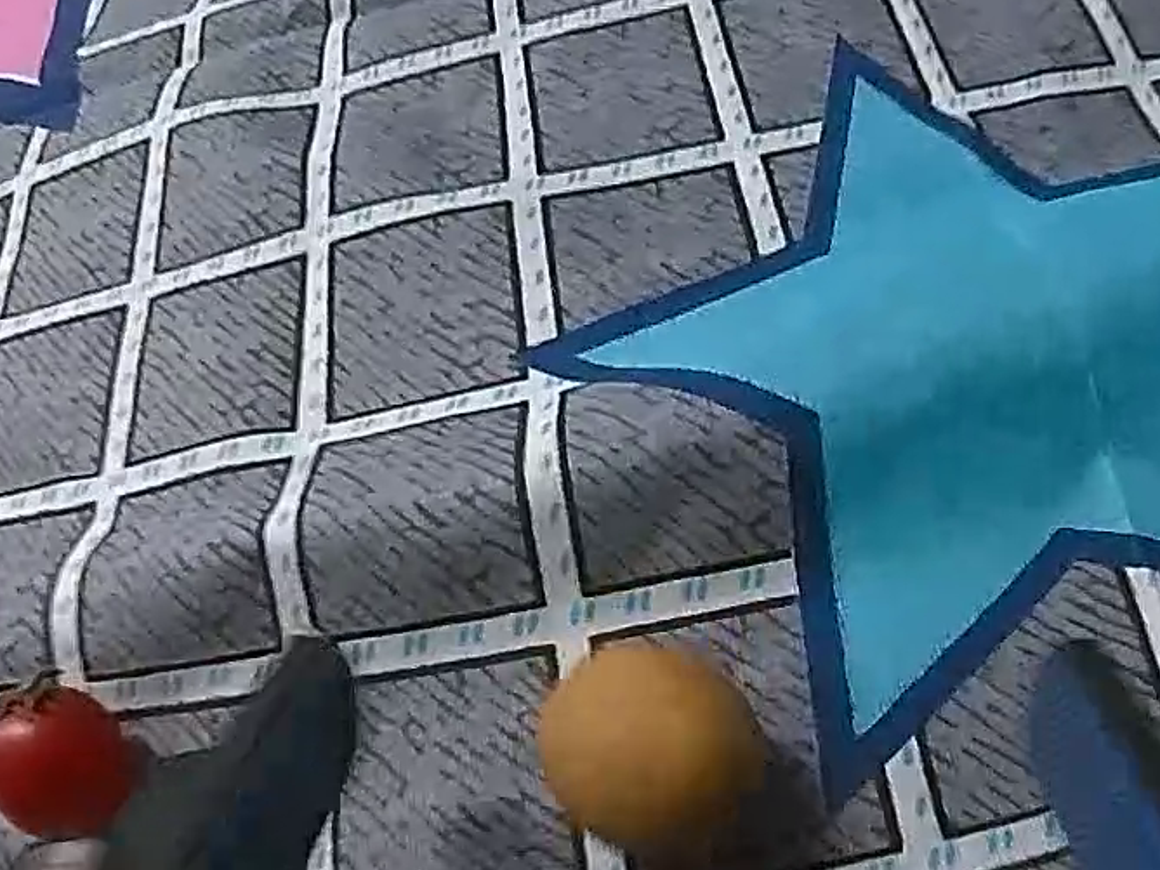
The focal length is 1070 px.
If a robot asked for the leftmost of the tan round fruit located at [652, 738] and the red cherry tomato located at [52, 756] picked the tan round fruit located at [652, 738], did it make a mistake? yes
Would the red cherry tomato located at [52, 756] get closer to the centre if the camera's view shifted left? yes
